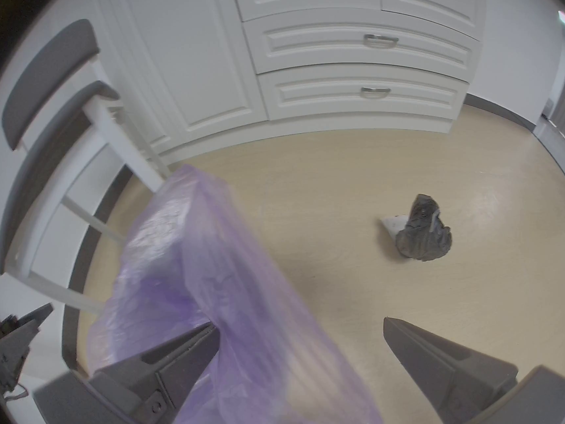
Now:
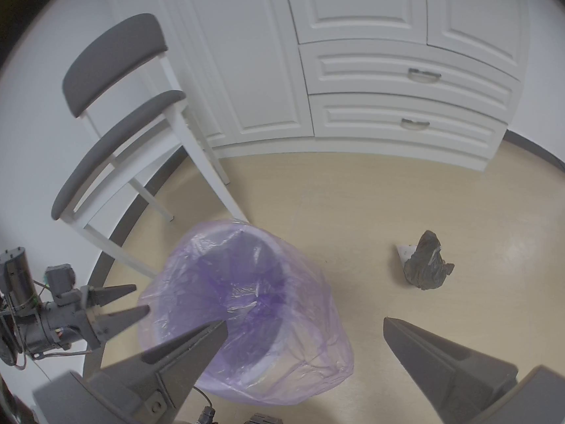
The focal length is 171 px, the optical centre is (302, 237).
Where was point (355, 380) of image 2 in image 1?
[373, 377]
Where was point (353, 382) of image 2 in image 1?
[371, 379]
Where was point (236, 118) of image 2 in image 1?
[179, 115]
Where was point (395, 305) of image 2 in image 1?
[395, 284]
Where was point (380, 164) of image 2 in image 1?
[343, 139]
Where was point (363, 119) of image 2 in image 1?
[319, 94]
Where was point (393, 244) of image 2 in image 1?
[376, 219]
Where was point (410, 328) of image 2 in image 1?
on the gripper
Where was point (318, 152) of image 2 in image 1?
[275, 138]
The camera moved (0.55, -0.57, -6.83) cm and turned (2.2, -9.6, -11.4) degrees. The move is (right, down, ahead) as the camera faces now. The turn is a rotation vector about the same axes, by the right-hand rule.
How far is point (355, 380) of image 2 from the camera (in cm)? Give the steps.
In image 1: (373, 377)
Lens distortion: too large to triangulate
Depth by eye ≈ 29.3 cm
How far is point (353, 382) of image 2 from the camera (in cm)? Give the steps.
In image 1: (371, 379)
Lens distortion: too large to triangulate
Depth by eye ≈ 29.2 cm
